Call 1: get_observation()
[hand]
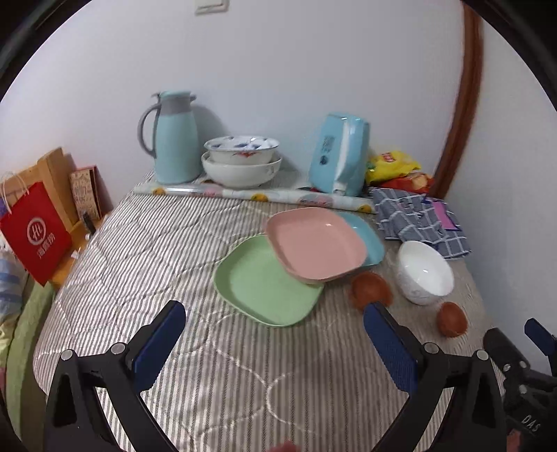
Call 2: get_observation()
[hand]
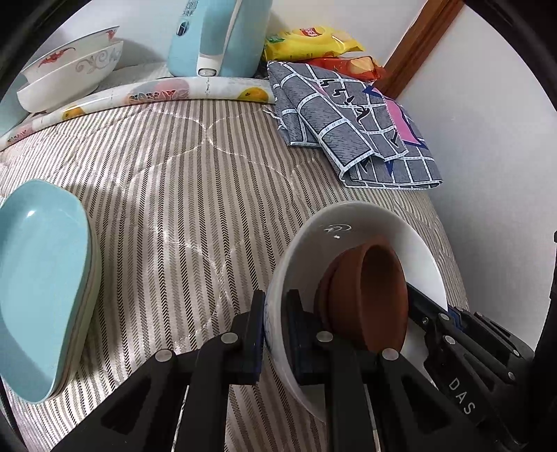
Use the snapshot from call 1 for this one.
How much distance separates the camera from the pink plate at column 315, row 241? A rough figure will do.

About 34 centimeters

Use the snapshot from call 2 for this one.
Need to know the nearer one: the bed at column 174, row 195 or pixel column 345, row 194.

The bed at column 174, row 195

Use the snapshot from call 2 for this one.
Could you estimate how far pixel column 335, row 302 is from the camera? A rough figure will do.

About 9 centimeters

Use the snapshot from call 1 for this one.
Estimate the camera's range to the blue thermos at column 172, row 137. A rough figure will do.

About 42 centimeters

